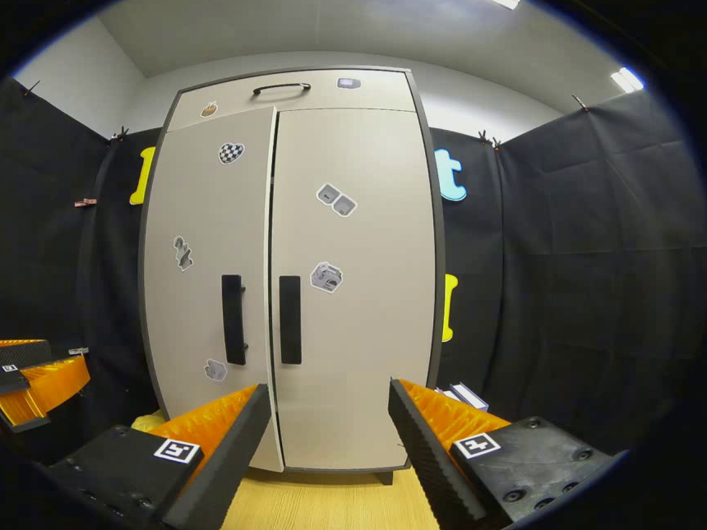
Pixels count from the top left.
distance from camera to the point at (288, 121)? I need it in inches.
~14.7 in
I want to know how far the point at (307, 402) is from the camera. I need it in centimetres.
~35.7 cm
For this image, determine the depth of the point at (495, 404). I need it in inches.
~38.1 in
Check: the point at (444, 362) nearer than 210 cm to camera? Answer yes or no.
yes
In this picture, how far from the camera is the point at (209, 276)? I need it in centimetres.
~33.0 cm
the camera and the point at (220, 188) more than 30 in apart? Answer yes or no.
no
